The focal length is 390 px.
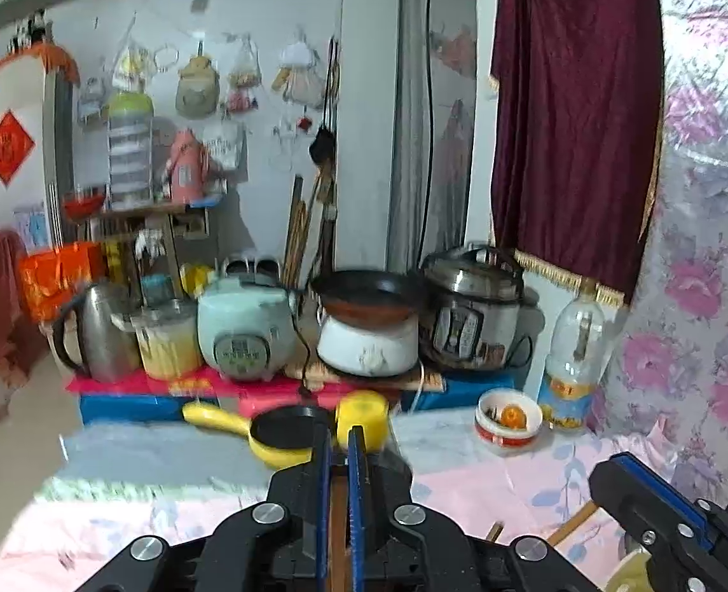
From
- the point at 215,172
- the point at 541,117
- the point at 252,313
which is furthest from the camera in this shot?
the point at 215,172

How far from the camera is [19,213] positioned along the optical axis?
1.505 metres

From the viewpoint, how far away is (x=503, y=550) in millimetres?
67

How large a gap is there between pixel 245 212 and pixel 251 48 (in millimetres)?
993

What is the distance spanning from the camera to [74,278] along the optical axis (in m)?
1.430

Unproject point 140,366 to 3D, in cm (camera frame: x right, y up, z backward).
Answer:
(-53.2, -15.8, -81.3)

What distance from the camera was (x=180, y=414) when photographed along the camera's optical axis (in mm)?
705

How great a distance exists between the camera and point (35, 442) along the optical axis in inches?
41.32

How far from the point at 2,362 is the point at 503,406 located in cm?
201.7

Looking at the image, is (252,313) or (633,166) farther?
(252,313)

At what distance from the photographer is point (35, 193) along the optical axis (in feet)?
4.944

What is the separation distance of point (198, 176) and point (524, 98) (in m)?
1.513

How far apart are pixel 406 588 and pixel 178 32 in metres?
2.526

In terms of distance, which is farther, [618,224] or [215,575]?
[618,224]

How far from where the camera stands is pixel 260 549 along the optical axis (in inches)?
2.52

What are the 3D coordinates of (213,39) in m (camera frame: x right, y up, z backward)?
(-0.814, 1.504, -1.770)

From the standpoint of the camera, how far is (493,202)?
3.179ft

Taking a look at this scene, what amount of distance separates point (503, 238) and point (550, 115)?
1.138 ft

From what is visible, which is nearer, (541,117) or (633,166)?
(633,166)

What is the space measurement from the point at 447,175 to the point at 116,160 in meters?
1.784

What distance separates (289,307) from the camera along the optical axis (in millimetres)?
806

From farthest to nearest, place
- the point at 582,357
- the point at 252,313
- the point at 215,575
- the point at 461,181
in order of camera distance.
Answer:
1. the point at 461,181
2. the point at 252,313
3. the point at 582,357
4. the point at 215,575

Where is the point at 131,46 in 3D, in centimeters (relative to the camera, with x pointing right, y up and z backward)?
(-130.2, 152.0, -164.7)
